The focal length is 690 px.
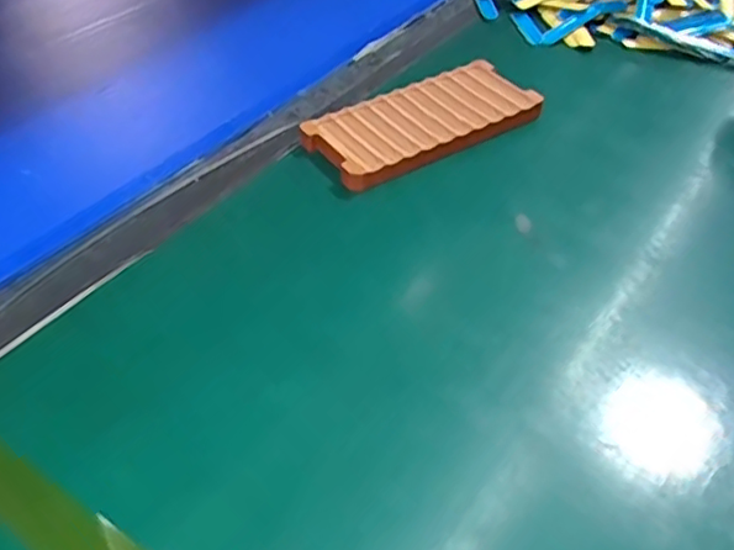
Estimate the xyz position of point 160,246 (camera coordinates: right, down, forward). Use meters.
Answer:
(-0.127, -0.018, 0.422)

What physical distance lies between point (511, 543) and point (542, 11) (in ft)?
1.74

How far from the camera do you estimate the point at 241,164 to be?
0.49 m

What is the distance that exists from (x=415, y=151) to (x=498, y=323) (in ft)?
0.50

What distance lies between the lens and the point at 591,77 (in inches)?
22.84

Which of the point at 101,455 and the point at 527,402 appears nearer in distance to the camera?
the point at 101,455

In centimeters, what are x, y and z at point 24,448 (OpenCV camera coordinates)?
(-15.9, 8.1, 31.5)

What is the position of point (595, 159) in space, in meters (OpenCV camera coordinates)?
(0.167, -0.085, 0.510)

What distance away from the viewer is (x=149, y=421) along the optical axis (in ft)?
1.11

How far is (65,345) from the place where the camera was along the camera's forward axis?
0.36m

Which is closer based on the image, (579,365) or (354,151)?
(579,365)

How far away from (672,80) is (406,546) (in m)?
0.47

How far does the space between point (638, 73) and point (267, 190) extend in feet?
1.11

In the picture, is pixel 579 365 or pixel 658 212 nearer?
pixel 579 365

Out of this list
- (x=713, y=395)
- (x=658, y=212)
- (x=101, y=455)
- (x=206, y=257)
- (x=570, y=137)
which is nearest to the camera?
(x=101, y=455)

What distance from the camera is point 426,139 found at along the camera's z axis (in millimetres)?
501

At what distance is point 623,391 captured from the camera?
1.176ft

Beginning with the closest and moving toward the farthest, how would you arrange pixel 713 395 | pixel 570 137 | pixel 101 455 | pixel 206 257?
pixel 101 455 → pixel 713 395 → pixel 206 257 → pixel 570 137

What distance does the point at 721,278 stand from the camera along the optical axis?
1.394 ft

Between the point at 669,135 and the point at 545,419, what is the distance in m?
0.30

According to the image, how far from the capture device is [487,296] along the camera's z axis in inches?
16.18

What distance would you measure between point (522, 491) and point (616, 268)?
16.9cm

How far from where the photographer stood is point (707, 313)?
0.40 metres
